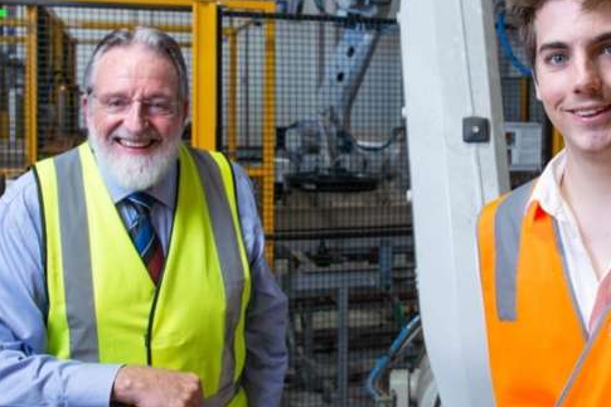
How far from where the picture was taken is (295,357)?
4.90m

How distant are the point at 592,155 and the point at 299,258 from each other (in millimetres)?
3185

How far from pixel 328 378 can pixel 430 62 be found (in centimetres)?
299

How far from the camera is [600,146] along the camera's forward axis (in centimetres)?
114

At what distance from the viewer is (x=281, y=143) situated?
4.53 metres

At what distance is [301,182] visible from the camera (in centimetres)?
418

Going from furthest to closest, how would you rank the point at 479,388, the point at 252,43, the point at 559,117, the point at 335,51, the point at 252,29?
the point at 252,43 > the point at 252,29 > the point at 335,51 > the point at 479,388 > the point at 559,117

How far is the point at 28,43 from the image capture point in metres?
4.15

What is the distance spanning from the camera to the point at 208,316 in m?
1.59

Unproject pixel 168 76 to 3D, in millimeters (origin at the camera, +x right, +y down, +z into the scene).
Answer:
(-284, -268, 1628)

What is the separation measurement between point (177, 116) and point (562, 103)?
83 centimetres

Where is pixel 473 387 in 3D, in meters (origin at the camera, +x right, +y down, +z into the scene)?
(0.45, 0.49, 2.06)

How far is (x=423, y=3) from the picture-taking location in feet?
6.99

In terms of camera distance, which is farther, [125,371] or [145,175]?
[145,175]

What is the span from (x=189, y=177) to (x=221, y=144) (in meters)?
2.06

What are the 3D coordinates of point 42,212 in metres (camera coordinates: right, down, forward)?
(-0.50, 0.01, 1.53)

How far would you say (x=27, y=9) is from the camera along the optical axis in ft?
13.5

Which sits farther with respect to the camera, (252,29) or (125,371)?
(252,29)

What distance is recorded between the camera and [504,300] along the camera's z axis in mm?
1297

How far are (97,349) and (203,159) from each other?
0.50 meters

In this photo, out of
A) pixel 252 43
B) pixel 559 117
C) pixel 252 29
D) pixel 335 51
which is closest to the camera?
pixel 559 117

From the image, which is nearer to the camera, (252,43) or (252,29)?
(252,29)

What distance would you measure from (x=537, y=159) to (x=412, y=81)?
1.90 ft
